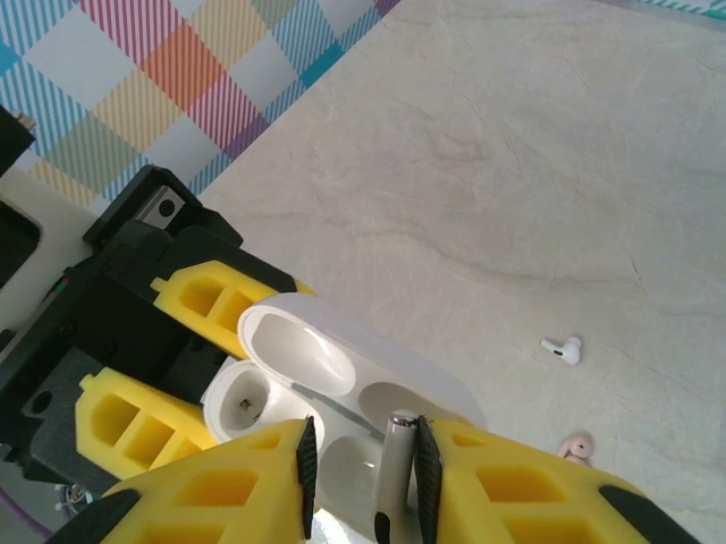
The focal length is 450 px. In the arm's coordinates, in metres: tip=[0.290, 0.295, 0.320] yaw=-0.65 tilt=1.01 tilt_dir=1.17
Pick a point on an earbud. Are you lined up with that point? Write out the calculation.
Earbud: pixel (568, 351)
Where the gripper would land if lowered vertically: (375, 445)
Offset right in the picture: about 0.065 m
Offset up in the picture: about 0.106 m
Picture right, in the arm's axes = (cos(yaw), sin(yaw)) = (cos(-0.65), sin(-0.65)) = (0.796, -0.605)
Picture up, in the arm's axes = (-sin(yaw), cos(yaw)) = (0.605, 0.796)
Move = offset right * picture right + offset up * picture up = 0.065 * (0.796, -0.605) + 0.106 * (0.605, 0.796) = (0.116, 0.045) m
Target = tip + move = (0.290, 0.295) + (0.116, 0.045) = (0.406, 0.340) m
Length of the move = sqrt(0.116^2 + 0.045^2) = 0.124 m
Lined up (within 0.02 m)? 0.124 >= 0.02, so no
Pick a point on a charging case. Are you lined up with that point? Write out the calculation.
Charging case: pixel (321, 365)
Where the gripper would land if lowered vertically: (375, 445)
Offset right in the picture: about -0.009 m
Offset up in the picture: about 0.016 m
Picture right, in the arm's axes = (cos(yaw), sin(yaw)) = (cos(-0.65), sin(-0.65)) = (0.796, -0.605)
Picture up, in the arm's axes = (-sin(yaw), cos(yaw)) = (0.605, 0.796)
Move = offset right * picture right + offset up * picture up = -0.009 * (0.796, -0.605) + 0.016 * (0.605, 0.796) = (0.003, 0.018) m
Target = tip + move = (0.290, 0.295) + (0.003, 0.018) = (0.293, 0.313) m
Length of the move = sqrt(0.003^2 + 0.018^2) = 0.018 m
Lined up (within 0.02 m)? 0.018 < 0.02, so yes
